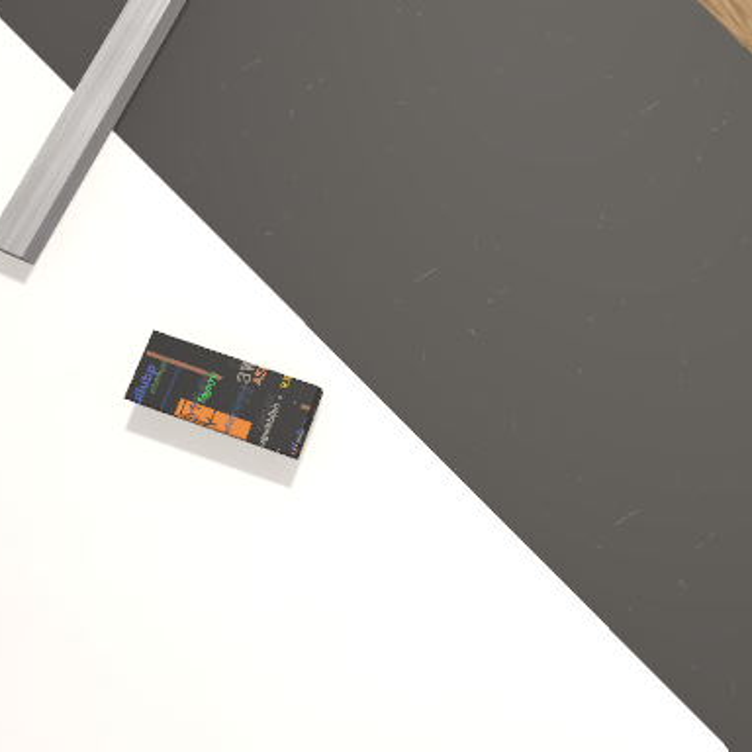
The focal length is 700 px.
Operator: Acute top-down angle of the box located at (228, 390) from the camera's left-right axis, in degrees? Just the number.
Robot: 20
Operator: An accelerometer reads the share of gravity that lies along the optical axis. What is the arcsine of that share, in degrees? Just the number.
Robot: 78
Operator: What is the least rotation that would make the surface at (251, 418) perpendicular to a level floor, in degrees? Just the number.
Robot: 90
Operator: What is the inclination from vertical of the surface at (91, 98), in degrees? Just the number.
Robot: 90
